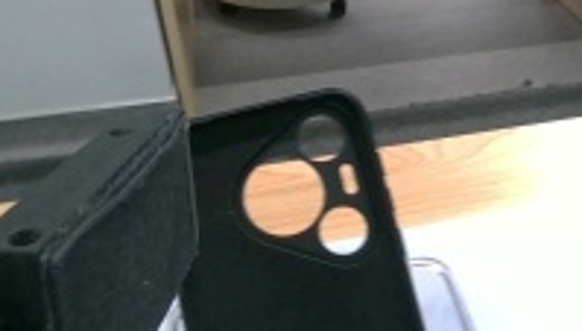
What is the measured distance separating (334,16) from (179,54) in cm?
65.3

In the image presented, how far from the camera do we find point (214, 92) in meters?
1.633

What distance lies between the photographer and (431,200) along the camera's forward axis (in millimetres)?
394

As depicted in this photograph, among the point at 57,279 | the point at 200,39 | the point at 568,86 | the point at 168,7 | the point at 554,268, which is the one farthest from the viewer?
the point at 200,39

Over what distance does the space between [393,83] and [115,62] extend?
2.175 ft

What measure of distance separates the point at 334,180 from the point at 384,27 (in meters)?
1.673

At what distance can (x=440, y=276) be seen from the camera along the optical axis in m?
0.234

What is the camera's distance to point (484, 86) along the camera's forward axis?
157.0 centimetres

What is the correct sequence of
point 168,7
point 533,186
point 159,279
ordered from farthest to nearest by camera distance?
point 168,7
point 533,186
point 159,279

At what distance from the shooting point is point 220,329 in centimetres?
22.9

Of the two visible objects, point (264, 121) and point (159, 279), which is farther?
point (264, 121)

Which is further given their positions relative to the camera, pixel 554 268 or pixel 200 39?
pixel 200 39

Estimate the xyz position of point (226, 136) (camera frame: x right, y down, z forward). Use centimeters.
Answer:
(-2.2, -1.1, 23.4)

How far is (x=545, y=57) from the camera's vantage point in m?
1.654

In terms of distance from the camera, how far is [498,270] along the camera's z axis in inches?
12.68

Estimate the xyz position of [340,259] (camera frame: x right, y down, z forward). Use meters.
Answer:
(0.019, 0.033, 0.231)

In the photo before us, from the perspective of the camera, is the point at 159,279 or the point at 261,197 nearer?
the point at 159,279

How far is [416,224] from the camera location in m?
0.353

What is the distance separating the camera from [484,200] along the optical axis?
389 mm

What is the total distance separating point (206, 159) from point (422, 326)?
97 millimetres

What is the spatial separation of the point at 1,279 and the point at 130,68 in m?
1.404

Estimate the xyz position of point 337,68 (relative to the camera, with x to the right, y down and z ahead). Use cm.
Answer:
(12.7, -25.9, 168.2)

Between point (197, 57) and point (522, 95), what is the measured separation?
2.880ft
